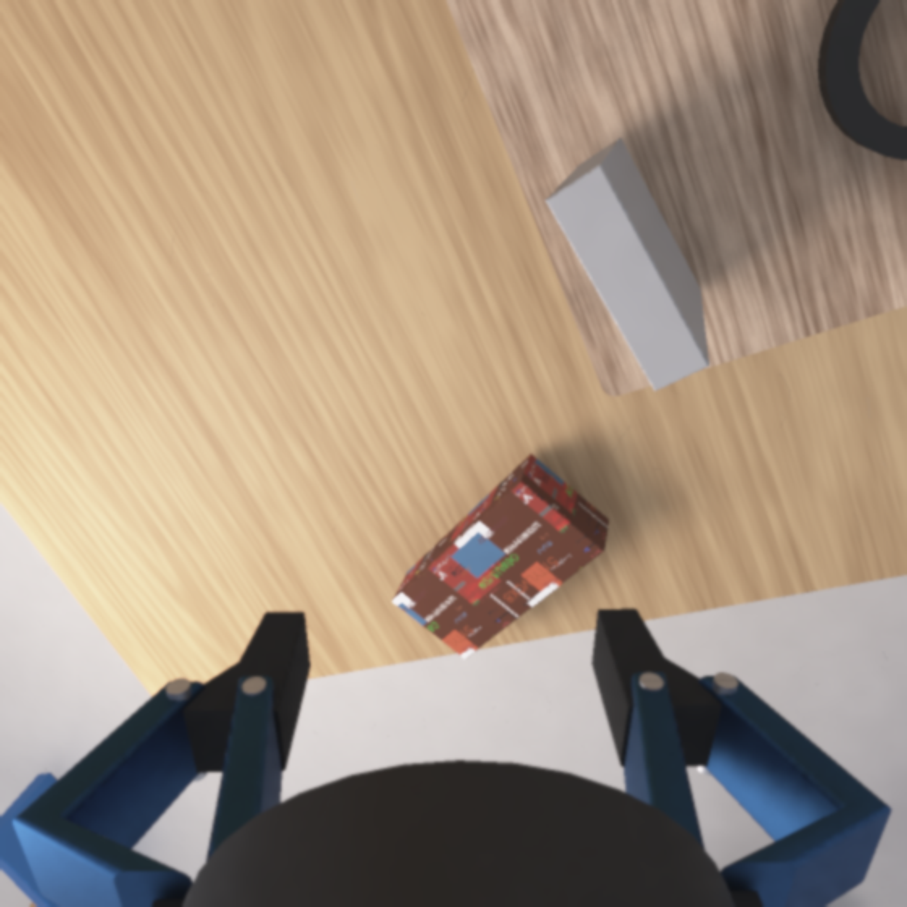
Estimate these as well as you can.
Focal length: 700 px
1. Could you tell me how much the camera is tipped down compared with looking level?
58°.
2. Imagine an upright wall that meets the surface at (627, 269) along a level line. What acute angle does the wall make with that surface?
90°.
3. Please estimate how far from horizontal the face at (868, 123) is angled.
0°.
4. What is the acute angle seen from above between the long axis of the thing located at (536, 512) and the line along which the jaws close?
53°.
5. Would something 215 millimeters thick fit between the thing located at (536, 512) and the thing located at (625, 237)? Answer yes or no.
No.
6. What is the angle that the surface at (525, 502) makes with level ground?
0°.
